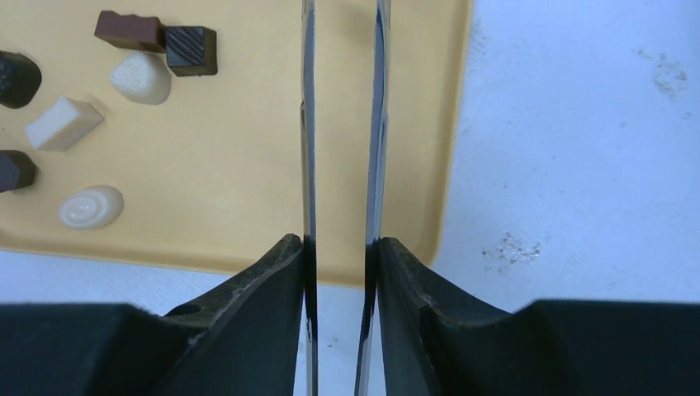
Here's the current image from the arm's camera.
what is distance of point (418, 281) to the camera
I'd estimate 9 cm.
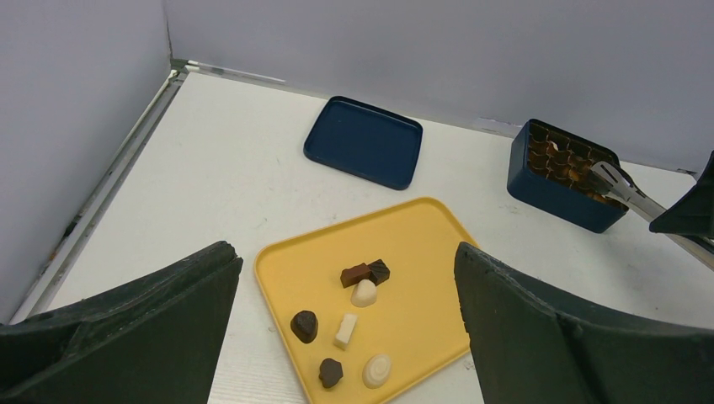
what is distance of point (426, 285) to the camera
I'd estimate 48 cm.
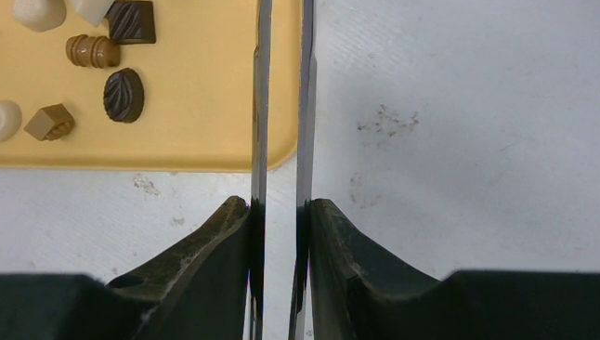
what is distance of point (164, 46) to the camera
I'd estimate 26 cm.
